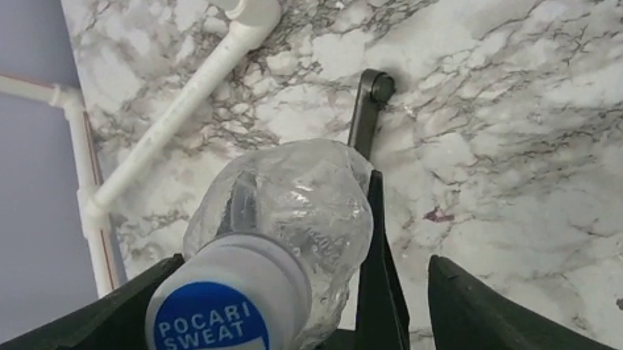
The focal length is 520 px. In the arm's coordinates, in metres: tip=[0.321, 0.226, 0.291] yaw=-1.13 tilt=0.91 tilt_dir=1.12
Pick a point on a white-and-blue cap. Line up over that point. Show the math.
White-and-blue cap: pixel (219, 332)
Going straight down, the gripper lands at: (568, 164)
Gap right in the picture ≈ 0.019 m (measured parallel to the ground, though from here the point appears left of the landing spot)
Gap up in the picture ≈ 0.004 m
Picture right, in the arm's axes = (cos(yaw), sin(yaw)) = (cos(-1.13), sin(-1.13)) = (0.427, -0.904)
Picture up, in the arm's axes = (-sin(yaw), cos(yaw)) = (0.904, 0.427)
Move = gap right × picture right + gap up × picture up = 0.019 × (0.427, -0.904) + 0.004 × (0.904, 0.427) = (0.012, -0.015) m
Goal = tip + move = (0.321, 0.226) + (0.012, -0.015) = (0.333, 0.211) m
Length of the move = √(0.012² + (-0.015)²) = 0.019 m
Lined up already (within 0.02 m)? 0.019 < 0.02, so yes
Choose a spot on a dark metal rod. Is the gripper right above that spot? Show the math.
Dark metal rod: pixel (362, 111)
Going straight down, the gripper lands at: (568, 164)
Gap right in the picture ≈ -0.153 m
Gap up in the picture ≈ 0.036 m
Picture right, in the arm's axes = (cos(yaw), sin(yaw)) = (cos(-1.13), sin(-1.13)) = (0.427, -0.904)
Picture up, in the arm's axes = (-sin(yaw), cos(yaw)) = (0.904, 0.427)
Move = gap right × picture right + gap up × picture up = -0.153 × (0.427, -0.904) + 0.036 × (0.904, 0.427) = (-0.033, 0.154) m
Goal = tip + move = (0.321, 0.226) + (-0.033, 0.154) = (0.288, 0.380) m
Length of the move = √((-0.033)² + 0.154²) = 0.157 m
Lined up (within 0.02 m)? 0.157 ≥ 0.02, so no
